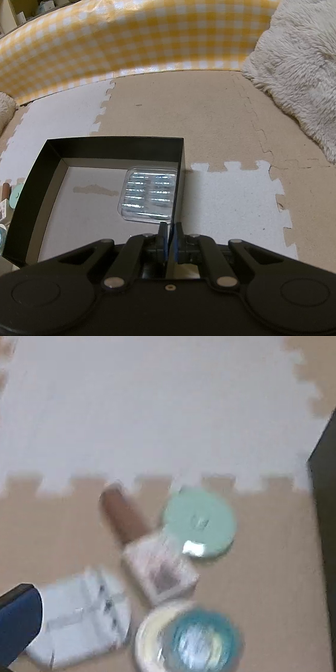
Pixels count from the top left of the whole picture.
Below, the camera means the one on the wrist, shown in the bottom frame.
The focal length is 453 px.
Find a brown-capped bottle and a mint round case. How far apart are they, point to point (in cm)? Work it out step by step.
Brown-capped bottle: pixel (144, 544), depth ≈ 26.7 cm
Mint round case: pixel (199, 523), depth ≈ 29.2 cm
Offset across the image ≈ 3.5 cm
Depth offset = 29.2 - 26.7 = 2.5 cm
Straight-line distance = √(offset across the image² + depth offset²) = √(3.5² + 2.5²) = 4.3 cm
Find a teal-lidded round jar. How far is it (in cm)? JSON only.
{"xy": [192, 644], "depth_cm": 22.8}
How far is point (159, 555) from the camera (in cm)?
26.5
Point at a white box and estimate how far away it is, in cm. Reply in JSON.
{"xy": [83, 617], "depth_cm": 23.8}
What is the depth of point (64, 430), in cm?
33.8
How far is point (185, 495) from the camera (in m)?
0.304
